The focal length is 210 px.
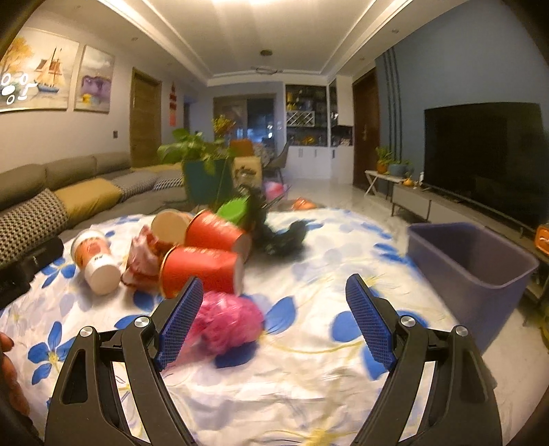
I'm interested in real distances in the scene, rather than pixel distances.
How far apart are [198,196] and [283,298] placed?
1.788 feet

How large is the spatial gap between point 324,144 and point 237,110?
2192 mm

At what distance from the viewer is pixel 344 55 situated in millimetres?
2705

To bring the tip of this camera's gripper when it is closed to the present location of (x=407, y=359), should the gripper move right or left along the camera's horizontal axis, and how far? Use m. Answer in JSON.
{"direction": "right", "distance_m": 0.042}

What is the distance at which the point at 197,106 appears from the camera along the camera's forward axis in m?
4.260

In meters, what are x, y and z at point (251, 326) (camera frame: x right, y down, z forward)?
(-0.019, 0.086, 0.167)

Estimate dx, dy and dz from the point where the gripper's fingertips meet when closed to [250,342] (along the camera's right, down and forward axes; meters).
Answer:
(-0.022, 0.067, 0.039)

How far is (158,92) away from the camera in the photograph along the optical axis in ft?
8.705

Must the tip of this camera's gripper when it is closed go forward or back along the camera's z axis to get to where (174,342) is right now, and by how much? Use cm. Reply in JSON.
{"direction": "back", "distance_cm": 5.9}

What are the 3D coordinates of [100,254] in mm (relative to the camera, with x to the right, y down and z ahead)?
(-236, 39, 215)

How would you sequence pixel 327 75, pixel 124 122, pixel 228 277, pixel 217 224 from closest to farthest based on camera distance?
pixel 228 277 → pixel 217 224 → pixel 124 122 → pixel 327 75

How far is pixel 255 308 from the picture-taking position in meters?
0.181

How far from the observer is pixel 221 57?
294.9 centimetres

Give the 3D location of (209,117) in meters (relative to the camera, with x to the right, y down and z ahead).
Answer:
(-1.517, -2.542, 4.381)

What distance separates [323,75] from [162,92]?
348.9 centimetres

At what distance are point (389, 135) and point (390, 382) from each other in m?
3.363

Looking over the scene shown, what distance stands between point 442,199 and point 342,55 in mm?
3105

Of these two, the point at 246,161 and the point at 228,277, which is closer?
the point at 228,277

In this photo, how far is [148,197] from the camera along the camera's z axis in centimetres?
158.9

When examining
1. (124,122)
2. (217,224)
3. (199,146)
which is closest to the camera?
(217,224)

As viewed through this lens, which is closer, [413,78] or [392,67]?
[413,78]

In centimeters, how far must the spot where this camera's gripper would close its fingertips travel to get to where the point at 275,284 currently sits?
11.8

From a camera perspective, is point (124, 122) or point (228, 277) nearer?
point (228, 277)

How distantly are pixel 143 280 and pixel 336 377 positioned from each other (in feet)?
0.782

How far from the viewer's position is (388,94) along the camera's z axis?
7.838 feet

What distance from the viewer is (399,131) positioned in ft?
7.708

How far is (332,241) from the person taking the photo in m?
0.318
